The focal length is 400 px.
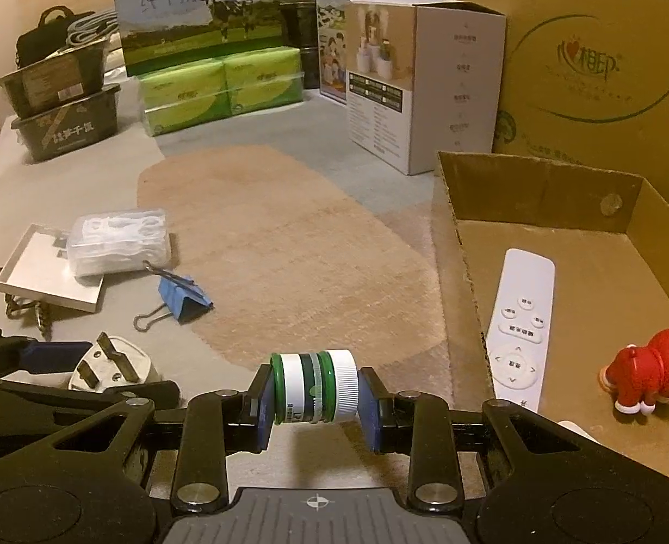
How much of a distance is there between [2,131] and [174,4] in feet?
2.367

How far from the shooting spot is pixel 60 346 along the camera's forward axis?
19.1cm

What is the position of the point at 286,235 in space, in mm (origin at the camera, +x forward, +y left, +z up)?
(334, 39, 30)

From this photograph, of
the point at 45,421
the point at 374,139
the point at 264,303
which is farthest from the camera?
the point at 374,139

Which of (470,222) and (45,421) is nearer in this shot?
(45,421)

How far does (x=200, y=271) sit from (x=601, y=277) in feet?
1.056

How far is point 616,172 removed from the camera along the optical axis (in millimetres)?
295

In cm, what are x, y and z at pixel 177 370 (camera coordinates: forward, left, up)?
(22.7, 9.4, -5.9)

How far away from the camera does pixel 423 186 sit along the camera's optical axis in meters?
0.399

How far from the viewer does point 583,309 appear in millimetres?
255

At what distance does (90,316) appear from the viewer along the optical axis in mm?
261

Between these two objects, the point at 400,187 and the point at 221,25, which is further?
the point at 221,25

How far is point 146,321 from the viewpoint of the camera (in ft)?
0.847

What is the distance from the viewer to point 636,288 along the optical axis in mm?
269

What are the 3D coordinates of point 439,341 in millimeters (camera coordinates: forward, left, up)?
(243, -65, -43)

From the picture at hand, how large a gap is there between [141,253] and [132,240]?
0.012 meters

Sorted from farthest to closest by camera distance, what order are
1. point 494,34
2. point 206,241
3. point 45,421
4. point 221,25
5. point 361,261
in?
point 221,25 → point 494,34 → point 206,241 → point 361,261 → point 45,421

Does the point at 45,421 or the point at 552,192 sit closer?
the point at 45,421

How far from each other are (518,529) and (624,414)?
0.209 meters

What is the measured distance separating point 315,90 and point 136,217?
19.96 inches

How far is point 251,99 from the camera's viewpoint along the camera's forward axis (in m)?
0.598

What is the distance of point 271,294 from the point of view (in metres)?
0.279

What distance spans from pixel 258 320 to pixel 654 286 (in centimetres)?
32.5
